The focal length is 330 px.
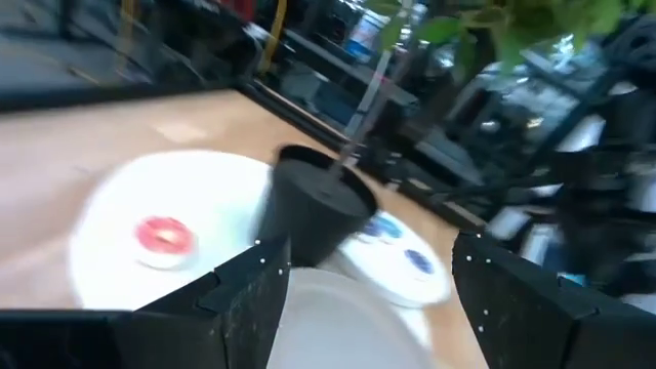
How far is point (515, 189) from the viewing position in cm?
38.2

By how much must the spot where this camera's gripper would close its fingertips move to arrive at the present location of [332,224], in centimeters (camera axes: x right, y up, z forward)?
(-0.9, -1.3, 18.7)

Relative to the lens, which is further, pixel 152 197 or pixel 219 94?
pixel 219 94

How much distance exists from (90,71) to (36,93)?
7.685 ft

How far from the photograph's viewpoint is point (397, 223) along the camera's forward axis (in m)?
0.530

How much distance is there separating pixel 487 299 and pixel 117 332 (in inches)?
2.84

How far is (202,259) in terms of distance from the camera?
29.5 cm

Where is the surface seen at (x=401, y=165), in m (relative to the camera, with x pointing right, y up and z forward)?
(0.159, 0.052, 0.750)

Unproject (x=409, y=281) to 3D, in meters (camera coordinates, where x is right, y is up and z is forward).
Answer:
(0.104, -0.123, 0.438)

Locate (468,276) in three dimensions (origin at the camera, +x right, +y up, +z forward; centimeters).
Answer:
(3.5, -2.2, 8.3)

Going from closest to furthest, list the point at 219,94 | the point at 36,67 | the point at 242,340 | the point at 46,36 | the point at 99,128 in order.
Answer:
the point at 242,340
the point at 99,128
the point at 219,94
the point at 36,67
the point at 46,36

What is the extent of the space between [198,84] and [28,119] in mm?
318

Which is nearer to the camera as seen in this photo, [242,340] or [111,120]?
[242,340]

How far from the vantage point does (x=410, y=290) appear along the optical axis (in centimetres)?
41.9

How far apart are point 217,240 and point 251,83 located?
561 mm

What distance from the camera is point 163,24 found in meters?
2.022

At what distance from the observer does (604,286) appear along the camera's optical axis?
1.023 feet

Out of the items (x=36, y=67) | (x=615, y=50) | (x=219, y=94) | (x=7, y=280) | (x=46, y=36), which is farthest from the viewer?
(x=46, y=36)

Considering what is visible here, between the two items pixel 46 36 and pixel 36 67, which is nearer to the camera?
pixel 36 67

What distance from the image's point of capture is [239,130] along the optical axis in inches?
22.91

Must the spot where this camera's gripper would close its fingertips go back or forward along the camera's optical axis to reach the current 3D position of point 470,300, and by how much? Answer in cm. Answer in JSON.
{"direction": "back", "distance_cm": 2.7}

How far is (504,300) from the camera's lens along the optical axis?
0.241ft

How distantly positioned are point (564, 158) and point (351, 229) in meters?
0.211

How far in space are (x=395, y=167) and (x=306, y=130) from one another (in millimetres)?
217

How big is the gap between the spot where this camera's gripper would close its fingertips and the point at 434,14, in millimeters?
193

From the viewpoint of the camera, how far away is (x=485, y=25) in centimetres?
20.8

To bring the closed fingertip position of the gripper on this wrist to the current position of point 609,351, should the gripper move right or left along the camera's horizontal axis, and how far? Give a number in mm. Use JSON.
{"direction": "right", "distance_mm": 30}
